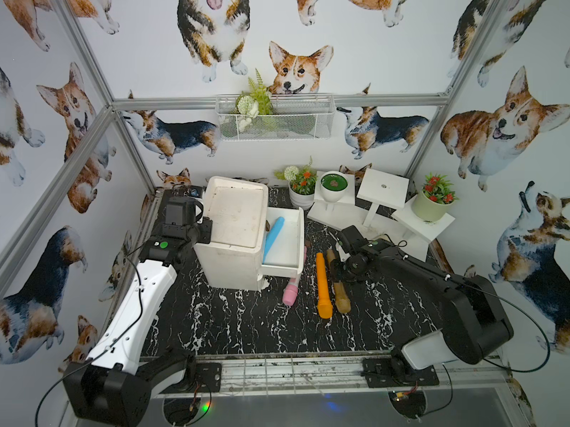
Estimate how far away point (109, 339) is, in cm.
41.1
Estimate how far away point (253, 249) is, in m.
0.737
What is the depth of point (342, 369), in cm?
76.9
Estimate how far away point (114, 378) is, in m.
0.375
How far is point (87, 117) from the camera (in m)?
0.832
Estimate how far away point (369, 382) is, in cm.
74.1
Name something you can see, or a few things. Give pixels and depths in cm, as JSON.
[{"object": "white cup green inside", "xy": [333, 185], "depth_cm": 92.5}, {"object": "green pot red flowers", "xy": [430, 205], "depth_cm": 84.5}, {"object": "green fern with white flower", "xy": [248, 108], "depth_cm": 83.5}]
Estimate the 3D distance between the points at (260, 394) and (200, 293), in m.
0.355
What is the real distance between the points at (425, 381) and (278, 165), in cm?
88.1
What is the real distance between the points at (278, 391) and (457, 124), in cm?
105.1
